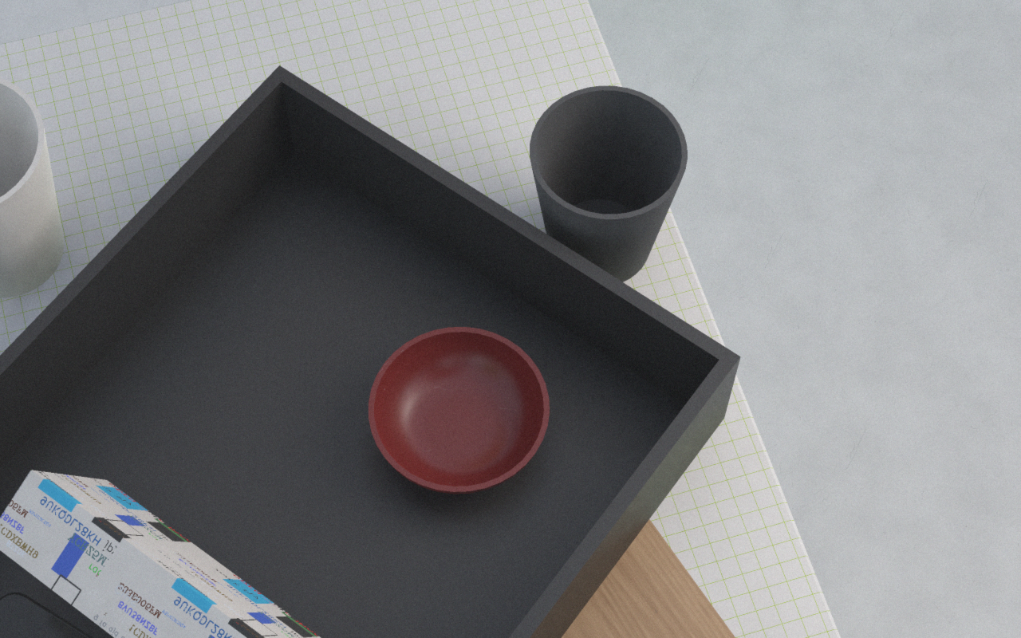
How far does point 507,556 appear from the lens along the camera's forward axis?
3.071 ft

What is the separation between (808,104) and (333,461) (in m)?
1.217

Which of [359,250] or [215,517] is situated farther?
[359,250]

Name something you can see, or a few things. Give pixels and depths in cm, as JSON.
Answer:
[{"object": "cup", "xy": [607, 174], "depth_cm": 101.7}]

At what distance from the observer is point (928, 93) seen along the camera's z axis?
2059 mm

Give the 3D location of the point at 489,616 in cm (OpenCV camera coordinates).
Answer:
(-1.1, 15.2, 92.1)

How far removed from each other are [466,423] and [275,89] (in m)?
0.209

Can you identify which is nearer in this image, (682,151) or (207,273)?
(682,151)

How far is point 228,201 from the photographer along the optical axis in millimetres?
1011

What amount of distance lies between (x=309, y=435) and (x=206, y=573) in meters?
0.115

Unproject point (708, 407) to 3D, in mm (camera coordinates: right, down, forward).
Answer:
(100, 45, 913)

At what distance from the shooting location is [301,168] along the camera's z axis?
1.044m

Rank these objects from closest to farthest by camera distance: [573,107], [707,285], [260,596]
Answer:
[260,596]
[573,107]
[707,285]

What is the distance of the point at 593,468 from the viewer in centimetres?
95.9

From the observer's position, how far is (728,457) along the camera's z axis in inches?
38.05

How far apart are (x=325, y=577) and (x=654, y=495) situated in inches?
6.86

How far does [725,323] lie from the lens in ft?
6.308

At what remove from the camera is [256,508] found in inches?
37.31
